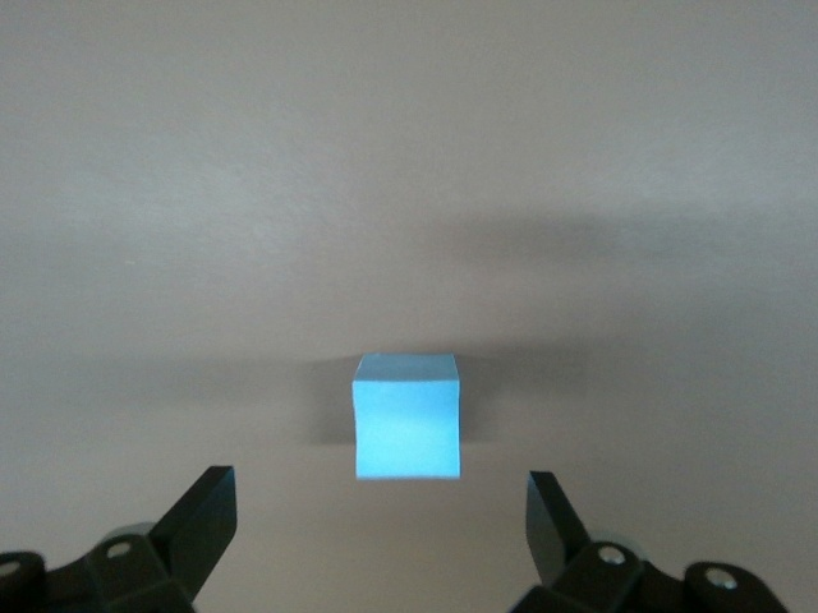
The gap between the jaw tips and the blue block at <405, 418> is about 0.117 metres.
